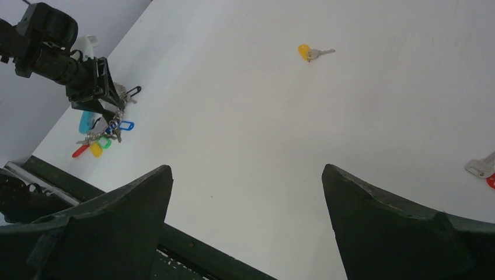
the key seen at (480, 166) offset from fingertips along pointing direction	8.3 cm
